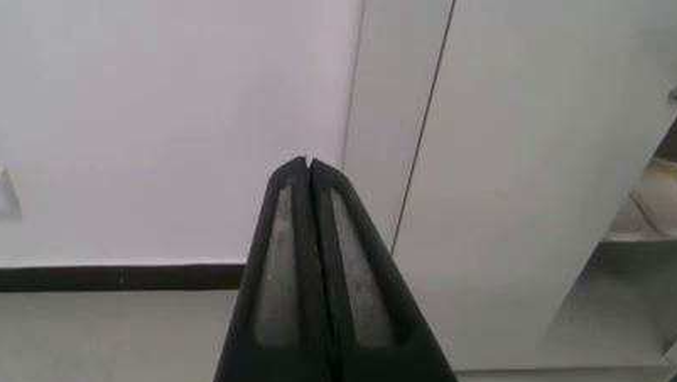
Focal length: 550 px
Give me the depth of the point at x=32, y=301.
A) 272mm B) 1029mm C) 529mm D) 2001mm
B)
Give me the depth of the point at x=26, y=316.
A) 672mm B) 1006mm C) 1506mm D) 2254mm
B)
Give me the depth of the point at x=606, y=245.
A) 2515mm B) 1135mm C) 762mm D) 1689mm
B)
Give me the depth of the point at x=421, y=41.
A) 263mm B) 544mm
B)
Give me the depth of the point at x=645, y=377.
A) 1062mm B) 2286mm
A)
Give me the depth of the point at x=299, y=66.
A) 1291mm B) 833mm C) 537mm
B)
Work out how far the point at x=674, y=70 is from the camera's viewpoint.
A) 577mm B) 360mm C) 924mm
A)
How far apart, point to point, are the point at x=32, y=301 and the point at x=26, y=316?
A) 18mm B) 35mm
B)
